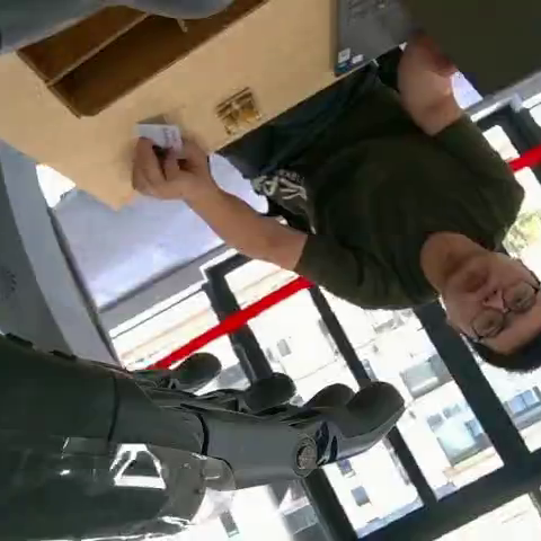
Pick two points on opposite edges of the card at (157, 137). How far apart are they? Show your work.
True size ≈ 5.3 cm
Opposite edges: (142, 137), (182, 137)
Apparent size = 182 - 142 = 40 px
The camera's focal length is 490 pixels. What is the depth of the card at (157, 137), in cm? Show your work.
Depth = focal length × true size / apparent size = 490 × 5.3 / 40 = 64.9 cm
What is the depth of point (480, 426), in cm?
330.6
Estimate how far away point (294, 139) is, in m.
1.066
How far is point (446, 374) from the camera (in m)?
3.423
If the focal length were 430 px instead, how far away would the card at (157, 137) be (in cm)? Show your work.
Depth = focal length × true size / apparent size = 430 × 5.3 / 40 = 57.0 cm
